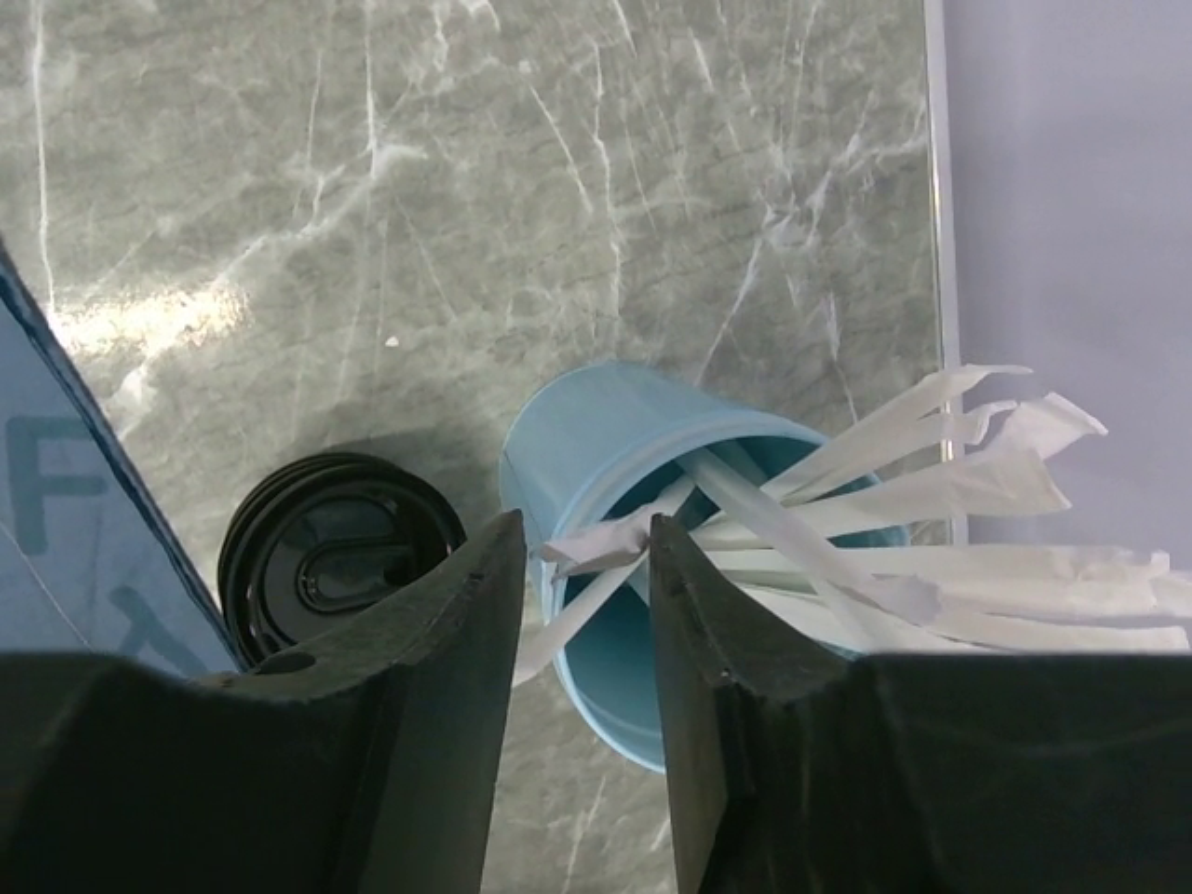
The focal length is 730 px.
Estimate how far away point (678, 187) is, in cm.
32.8
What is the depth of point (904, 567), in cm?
18.6
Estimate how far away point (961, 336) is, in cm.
40.4
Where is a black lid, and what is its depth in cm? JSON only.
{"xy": [341, 529], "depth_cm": 27.9}
